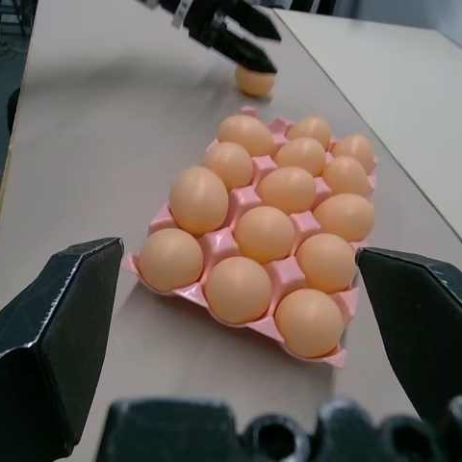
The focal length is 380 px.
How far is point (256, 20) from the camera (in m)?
0.408
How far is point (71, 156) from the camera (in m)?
0.325
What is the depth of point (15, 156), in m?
0.314
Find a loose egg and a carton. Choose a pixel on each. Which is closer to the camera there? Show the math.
Loose egg: pixel (255, 80), depth ~ 42.9 cm
Carton: pixel (339, 358), depth ~ 21.4 cm
Comparison: 21.4 < 42.9
Closer: carton
